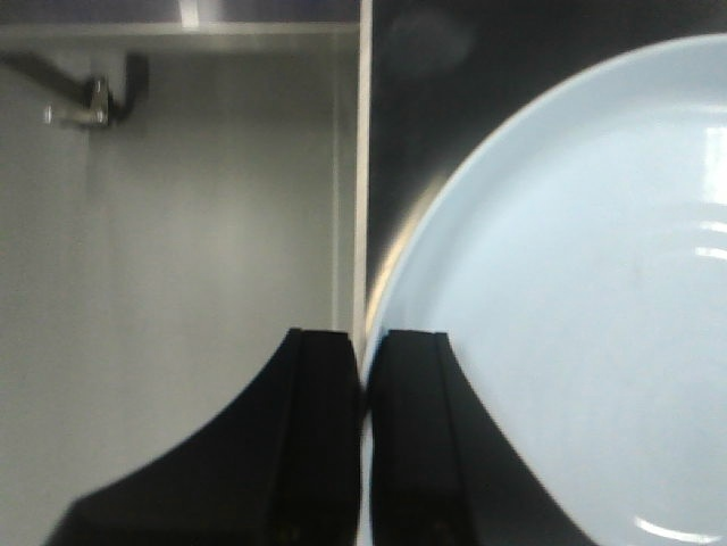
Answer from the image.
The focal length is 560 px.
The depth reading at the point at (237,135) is 38.7 inches.
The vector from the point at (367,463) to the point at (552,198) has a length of 3.6 inches.
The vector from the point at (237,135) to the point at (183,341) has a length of 14.5 inches.
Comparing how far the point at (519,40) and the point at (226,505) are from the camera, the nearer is the point at (226,505).
